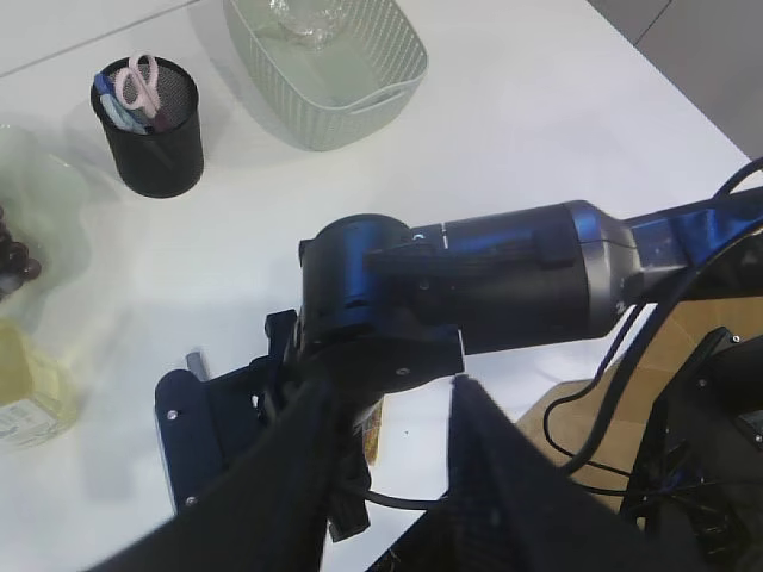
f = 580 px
forward gap from the fingertips along the approach axis to the black pen holder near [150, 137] ... 383 mm
the black pen holder lateral side vs the fingertips ... left
